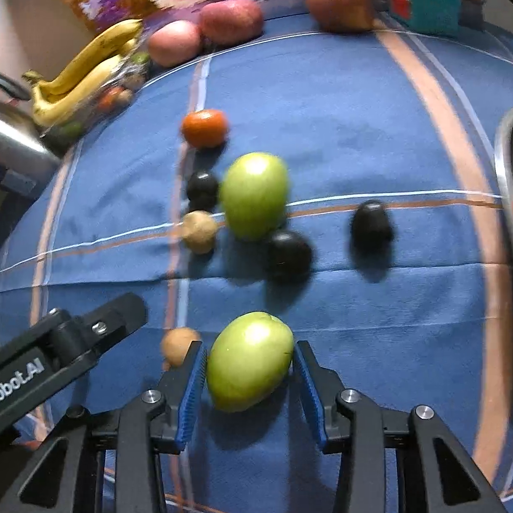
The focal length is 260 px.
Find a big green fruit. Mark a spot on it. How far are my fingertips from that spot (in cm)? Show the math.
Where the fingertips would meet: pixel (249, 352), depth ≈ 12.9 cm
Big green fruit: pixel (251, 354), depth ≈ 10.5 cm
Ahead = object depth - fingertip depth = 10.5 - 12.9 = -2.4 cm
Right of the fingertips ≈ 0.1 cm
Down from the fingertips ≈ -0.6 cm
Distance = √(ahead² + right² + down²) = √((-2.4)² + 0.1² + (-0.6)²) = 2.5 cm
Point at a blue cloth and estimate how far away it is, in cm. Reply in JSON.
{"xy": [336, 105], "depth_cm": 15.1}
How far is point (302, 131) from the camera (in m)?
0.16
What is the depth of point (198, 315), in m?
0.16
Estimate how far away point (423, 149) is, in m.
0.12
